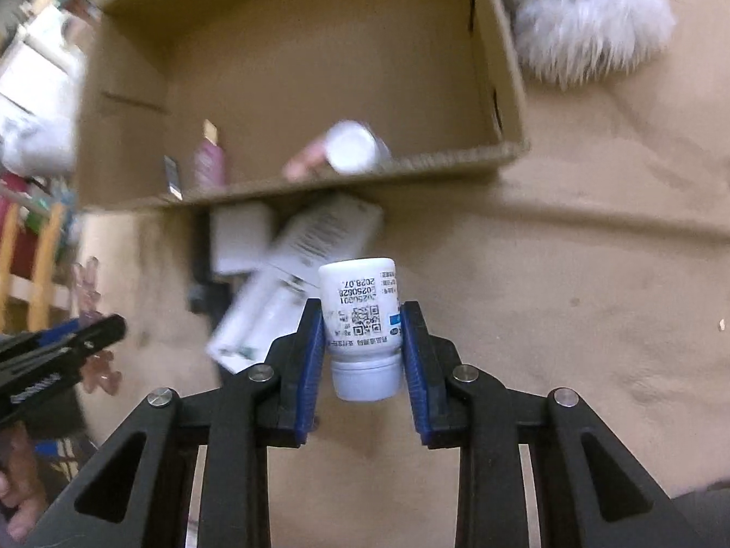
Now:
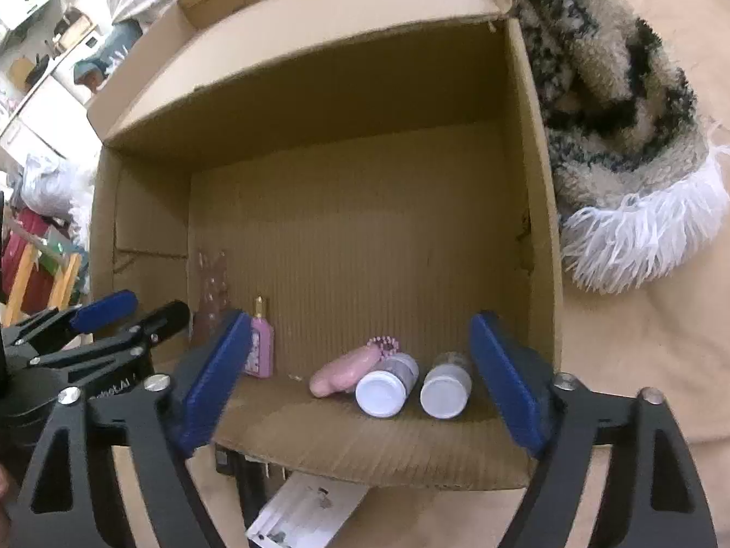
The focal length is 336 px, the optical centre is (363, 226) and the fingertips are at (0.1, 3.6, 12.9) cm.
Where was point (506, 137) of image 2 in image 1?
out of view
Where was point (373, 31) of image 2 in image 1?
out of view
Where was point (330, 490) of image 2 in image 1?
[304, 277]
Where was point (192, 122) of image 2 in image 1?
out of view
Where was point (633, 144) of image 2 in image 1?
out of view
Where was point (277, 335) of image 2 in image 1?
[232, 156]
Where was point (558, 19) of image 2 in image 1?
out of view
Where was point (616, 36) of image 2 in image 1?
out of view
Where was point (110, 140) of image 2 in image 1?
[103, 1]
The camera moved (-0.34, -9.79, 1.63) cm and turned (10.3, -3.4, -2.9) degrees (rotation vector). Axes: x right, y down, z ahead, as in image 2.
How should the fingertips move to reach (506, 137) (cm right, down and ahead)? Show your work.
Same point in image 1: out of view, so can't triangulate
Depth by eye ~ 18.1 cm
Right of the camera ~ 8.5 cm
Down from the camera ~ -5.3 cm
From the fingertips = (right, down, depth) - fingertips = (8.5, -5.3, 18.1) - (0.1, 3.6, 12.9) = (8.4, -8.9, 5.2) cm
Between the fingers? no
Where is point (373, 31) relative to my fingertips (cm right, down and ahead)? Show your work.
Same point in image 1: out of view, so can't triangulate
Depth by eye ~ 12.3 cm
Right of the camera ~ 0.4 cm
Down from the camera ~ -8.1 cm
From the fingertips = (right, down, depth) - fingertips = (0.4, -8.1, 12.3) - (0.1, 3.6, 12.9) = (0.3, -11.7, -0.6) cm
Between the fingers? no
